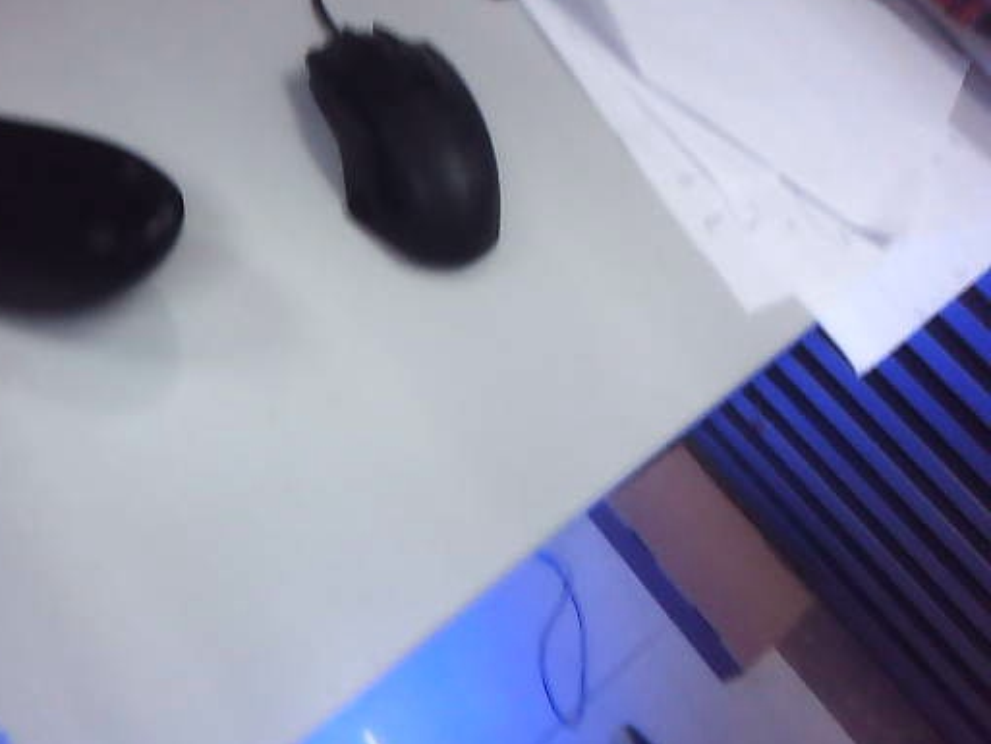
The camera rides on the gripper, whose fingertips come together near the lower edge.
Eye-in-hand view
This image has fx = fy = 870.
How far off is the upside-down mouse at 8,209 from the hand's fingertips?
roughly 228 mm
